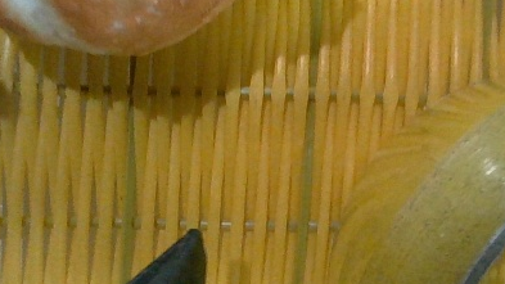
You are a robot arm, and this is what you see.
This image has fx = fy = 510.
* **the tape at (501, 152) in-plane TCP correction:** right by 1 inch and up by 1 inch
